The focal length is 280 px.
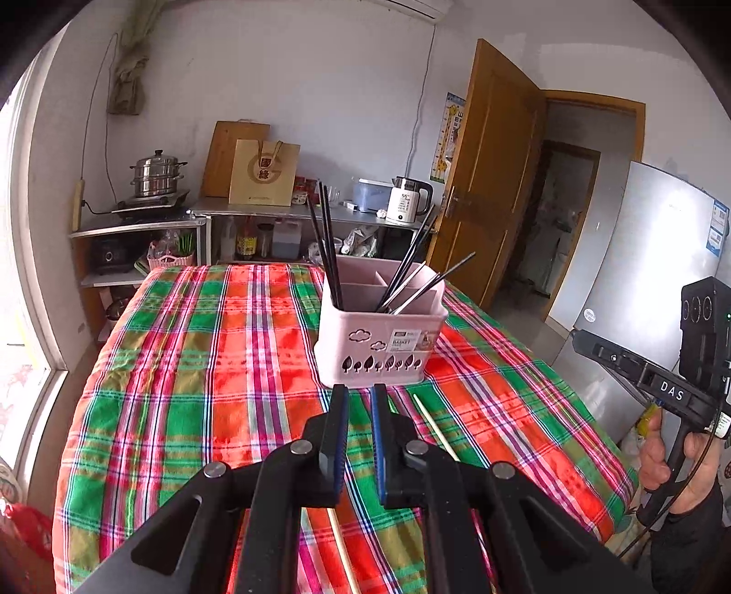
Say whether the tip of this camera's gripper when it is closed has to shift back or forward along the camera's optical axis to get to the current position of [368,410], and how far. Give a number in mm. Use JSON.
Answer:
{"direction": "forward", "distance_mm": 193}

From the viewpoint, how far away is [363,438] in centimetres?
28.7

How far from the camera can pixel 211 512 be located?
0.162ft

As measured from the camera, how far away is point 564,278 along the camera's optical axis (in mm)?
2370

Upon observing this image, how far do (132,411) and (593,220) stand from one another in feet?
10.716

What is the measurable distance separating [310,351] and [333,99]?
5.117 ft

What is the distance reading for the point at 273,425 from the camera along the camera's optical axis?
0.274 meters

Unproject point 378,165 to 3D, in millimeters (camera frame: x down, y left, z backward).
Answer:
(-958, -100, -1551)

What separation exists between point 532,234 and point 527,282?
0.673m

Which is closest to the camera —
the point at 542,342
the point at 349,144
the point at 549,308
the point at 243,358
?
the point at 243,358

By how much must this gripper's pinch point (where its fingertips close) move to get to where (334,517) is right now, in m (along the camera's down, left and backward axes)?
(0.137, 0.024, -0.070)

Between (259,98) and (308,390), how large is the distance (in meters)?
1.591

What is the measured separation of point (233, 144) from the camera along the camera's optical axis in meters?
1.168

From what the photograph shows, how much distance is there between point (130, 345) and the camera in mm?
302

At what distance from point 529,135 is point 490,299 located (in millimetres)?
1292

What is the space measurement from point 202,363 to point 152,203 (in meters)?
1.043

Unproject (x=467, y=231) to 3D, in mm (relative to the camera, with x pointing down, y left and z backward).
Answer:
(-523, -622, -1523)

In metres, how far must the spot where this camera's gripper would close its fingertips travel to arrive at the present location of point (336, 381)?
0.223

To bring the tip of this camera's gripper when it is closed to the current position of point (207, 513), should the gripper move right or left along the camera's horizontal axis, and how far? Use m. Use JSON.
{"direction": "left", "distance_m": 0.038}

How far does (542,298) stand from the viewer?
130.65 inches

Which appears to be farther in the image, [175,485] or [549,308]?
[549,308]

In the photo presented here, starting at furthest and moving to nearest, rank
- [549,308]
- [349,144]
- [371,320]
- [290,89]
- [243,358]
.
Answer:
[549,308] → [349,144] → [290,89] → [243,358] → [371,320]

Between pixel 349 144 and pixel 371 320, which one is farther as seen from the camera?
pixel 349 144

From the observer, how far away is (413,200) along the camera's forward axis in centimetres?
127.0

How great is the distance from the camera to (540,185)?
2614mm

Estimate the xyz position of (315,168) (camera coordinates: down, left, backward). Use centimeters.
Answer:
(-87.9, 27.0, -144.6)

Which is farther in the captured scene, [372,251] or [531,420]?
[372,251]
